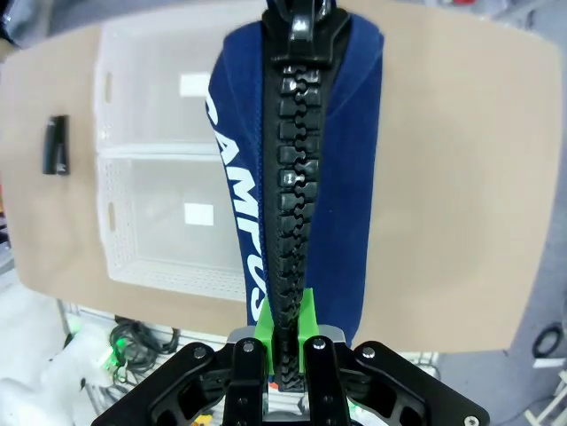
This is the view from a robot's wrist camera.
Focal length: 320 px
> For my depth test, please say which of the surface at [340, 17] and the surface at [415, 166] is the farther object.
The surface at [415, 166]
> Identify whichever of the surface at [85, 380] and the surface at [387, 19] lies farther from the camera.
The surface at [85, 380]
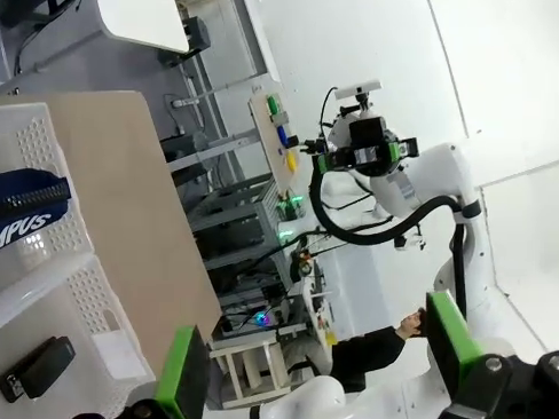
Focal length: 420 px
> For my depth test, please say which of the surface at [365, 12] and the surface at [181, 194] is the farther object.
The surface at [365, 12]
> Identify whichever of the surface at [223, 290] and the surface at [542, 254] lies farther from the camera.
The surface at [542, 254]
